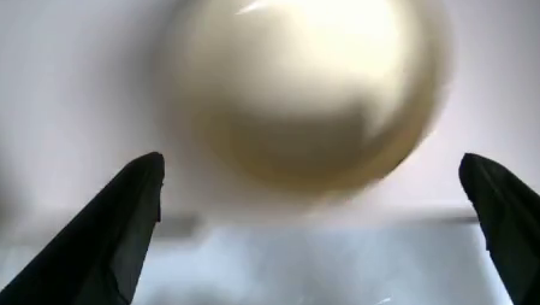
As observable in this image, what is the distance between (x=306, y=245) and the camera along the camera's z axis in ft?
2.044

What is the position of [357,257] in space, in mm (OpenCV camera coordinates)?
(137, 164, 602)

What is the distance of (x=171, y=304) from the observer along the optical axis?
64.9cm

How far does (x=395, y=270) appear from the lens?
585mm

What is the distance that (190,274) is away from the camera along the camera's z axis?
0.652 m

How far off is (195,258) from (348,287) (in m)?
0.255

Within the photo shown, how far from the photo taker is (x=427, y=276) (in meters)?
0.574

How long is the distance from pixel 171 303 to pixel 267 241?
0.193m

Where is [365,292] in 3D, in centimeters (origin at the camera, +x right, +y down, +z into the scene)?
(14.6, 21.5, 58.8)

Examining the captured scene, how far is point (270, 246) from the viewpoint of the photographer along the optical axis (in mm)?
635

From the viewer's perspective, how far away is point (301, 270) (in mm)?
615

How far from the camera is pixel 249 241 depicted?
0.642 meters

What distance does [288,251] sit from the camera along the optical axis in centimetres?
62.7

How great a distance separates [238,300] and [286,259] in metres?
0.103

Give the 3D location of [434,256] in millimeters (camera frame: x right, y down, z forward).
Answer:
(250, 157, 578)
